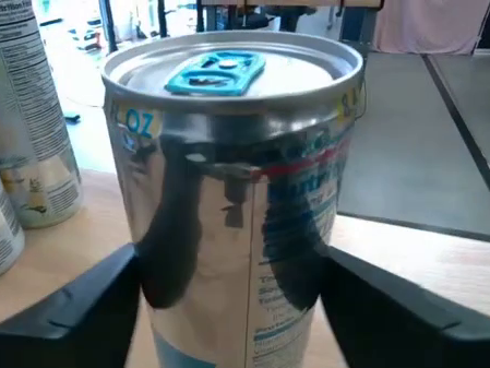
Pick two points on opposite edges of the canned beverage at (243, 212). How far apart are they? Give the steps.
Actual span: about 4.7 cm
Endpoints: (127, 212), (335, 212)
Apparent span = 335 - 127 = 208 px
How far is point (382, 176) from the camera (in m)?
2.08
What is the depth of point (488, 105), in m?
2.82
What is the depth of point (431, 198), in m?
1.89
